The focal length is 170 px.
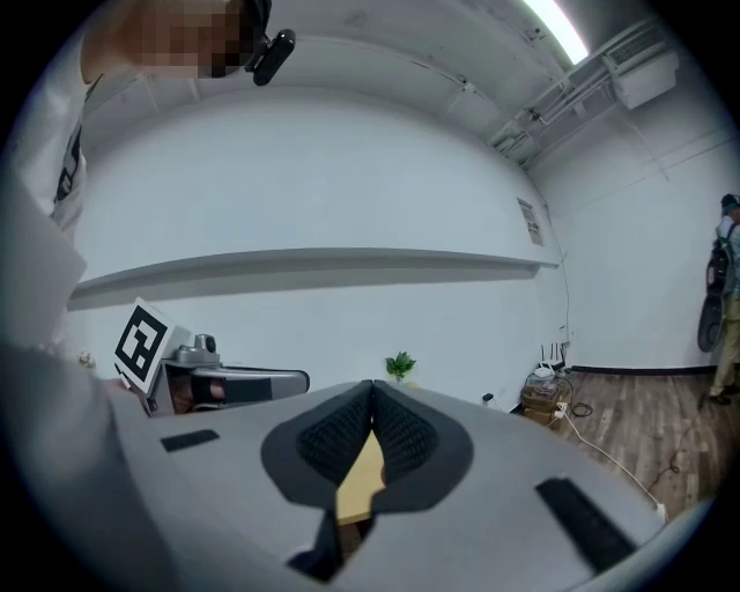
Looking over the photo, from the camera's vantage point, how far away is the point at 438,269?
1.175 metres

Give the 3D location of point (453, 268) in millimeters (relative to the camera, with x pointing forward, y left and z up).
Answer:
(1222, -607, 197)

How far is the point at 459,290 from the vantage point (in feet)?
3.978

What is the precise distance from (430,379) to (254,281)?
1.197 meters

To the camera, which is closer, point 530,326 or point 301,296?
point 301,296

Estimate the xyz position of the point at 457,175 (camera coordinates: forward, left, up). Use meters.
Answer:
(1.203, -0.709, 1.001)

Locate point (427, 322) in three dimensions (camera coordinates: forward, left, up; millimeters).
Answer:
(1088, -355, -173)

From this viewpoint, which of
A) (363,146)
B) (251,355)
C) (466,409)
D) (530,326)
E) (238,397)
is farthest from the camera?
(530,326)

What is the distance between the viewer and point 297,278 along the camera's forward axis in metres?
0.885

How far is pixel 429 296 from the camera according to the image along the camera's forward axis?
3.674ft

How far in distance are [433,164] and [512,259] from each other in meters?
1.076

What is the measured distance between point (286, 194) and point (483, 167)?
6.341 feet

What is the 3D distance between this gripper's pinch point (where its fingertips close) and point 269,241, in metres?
0.819

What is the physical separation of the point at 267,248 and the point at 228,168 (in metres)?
0.591

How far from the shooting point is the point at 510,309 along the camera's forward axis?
4.600 ft

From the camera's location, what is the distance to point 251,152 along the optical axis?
0.725 m

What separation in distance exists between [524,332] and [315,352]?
1.961 metres

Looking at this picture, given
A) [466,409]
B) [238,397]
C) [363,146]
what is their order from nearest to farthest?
1. [466,409]
2. [238,397]
3. [363,146]

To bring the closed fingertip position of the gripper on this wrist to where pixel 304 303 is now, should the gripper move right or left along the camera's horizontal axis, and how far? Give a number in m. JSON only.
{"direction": "left", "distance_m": 0.347}

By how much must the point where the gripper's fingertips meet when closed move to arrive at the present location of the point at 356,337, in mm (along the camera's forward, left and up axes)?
(833, 77, -177)

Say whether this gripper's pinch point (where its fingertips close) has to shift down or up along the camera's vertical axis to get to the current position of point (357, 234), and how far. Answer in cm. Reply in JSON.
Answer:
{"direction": "up", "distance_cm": 35.8}

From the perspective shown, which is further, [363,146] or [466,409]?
[363,146]

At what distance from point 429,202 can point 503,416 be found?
1.220 m

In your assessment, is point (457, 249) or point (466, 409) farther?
point (457, 249)

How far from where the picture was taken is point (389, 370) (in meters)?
0.958

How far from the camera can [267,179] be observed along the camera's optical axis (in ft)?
2.424

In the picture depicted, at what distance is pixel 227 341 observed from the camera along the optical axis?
0.734m
